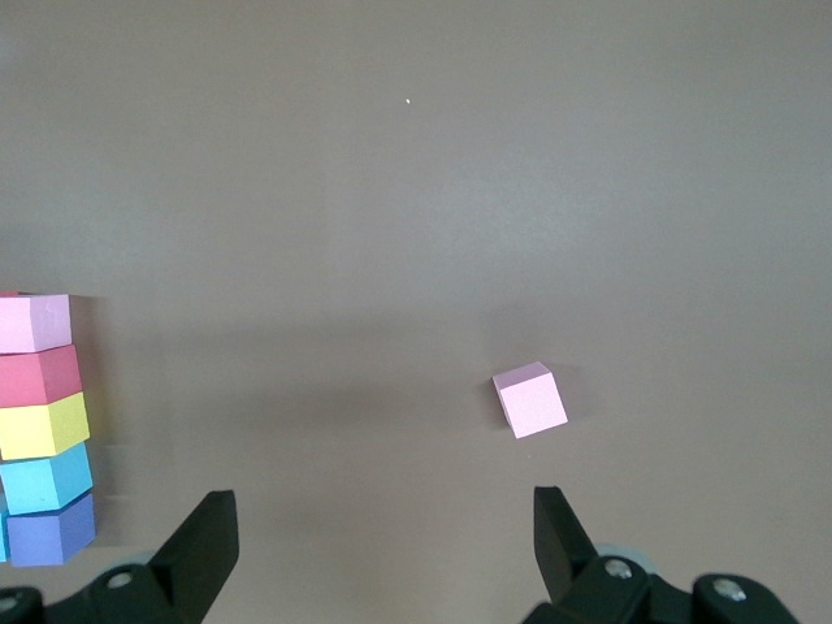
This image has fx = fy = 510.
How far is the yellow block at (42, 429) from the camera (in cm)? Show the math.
True span ≈ 5.7 cm
Edges: (38, 406), (47, 455)
Span in the image = √((47 - 38)² + (455 - 406)²) = 50 px
Distance = focal length × true span / span in the image = 510 × 5.7 / 50 = 58.1 cm
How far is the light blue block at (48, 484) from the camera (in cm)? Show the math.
True span ≈ 6.0 cm
Edges: (42, 459), (55, 508)
Span in the image = √((55 - 42)² + (508 - 459)²) = 51 px
Distance = focal length × true span / span in the image = 510 × 6.0 / 51 = 60.0 cm
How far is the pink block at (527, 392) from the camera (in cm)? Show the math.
True span ≈ 7.3 cm
Edges: (520, 368), (540, 430)
Span in the image = √((540 - 520)² + (430 - 368)²) = 65 px
Distance = focal length × true span / span in the image = 510 × 7.3 / 65 = 57.3 cm
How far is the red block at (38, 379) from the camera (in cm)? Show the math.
True span ≈ 5.9 cm
Edges: (34, 353), (42, 404)
Span in the image = √((42 - 34)² + (404 - 353)²) = 52 px
Distance = focal length × true span / span in the image = 510 × 5.9 / 52 = 57.9 cm
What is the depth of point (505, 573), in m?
0.641
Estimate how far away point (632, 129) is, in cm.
58.0
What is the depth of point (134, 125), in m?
0.588
